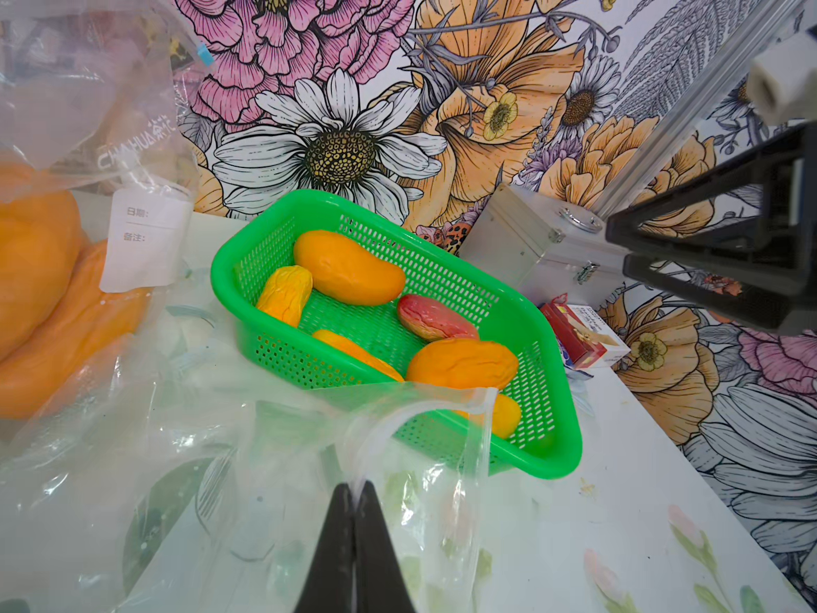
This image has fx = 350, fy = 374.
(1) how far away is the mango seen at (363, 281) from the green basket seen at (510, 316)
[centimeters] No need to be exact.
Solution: 21 centimetres
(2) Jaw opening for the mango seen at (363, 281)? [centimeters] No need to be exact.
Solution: 7 centimetres
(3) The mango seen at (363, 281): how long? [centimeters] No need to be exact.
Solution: 15 centimetres
